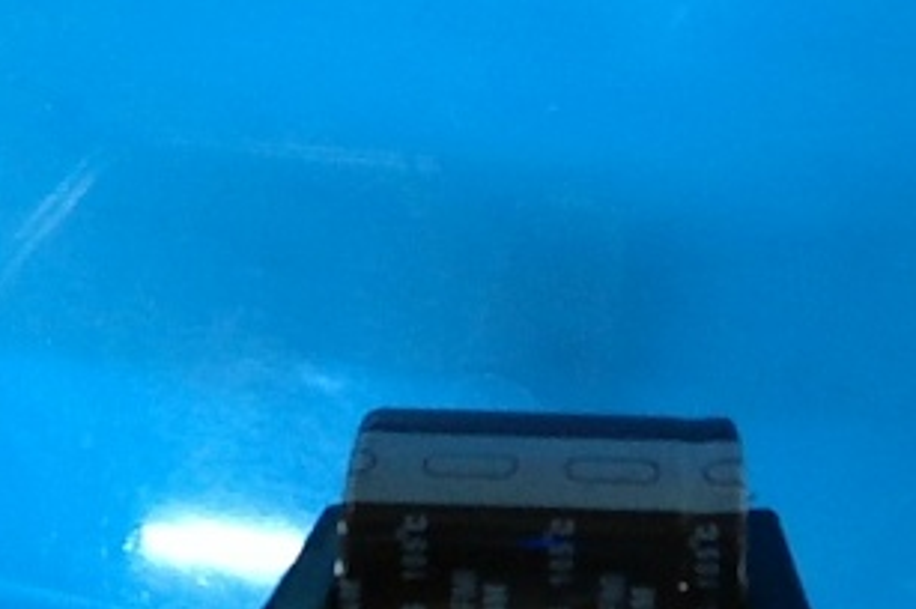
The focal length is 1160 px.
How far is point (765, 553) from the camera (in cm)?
14.5
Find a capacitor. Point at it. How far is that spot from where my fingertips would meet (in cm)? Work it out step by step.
Where the fingertips would meet: at (548, 608), depth ≈ 16.4 cm
Capacitor: at (544, 541), depth ≈ 13.8 cm
Forward = object depth - fingertip depth = 13.8 - 16.4 = -2.6 cm
Right of the fingertips ≈ 0.1 cm
Down from the fingertips ≈ -1.8 cm
Total distance = √(forward² + right² + down²) = √((-2.6)² + 0.1² + (-1.8)²) = 3.2 cm
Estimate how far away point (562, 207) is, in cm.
17.9
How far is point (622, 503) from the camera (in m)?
0.142
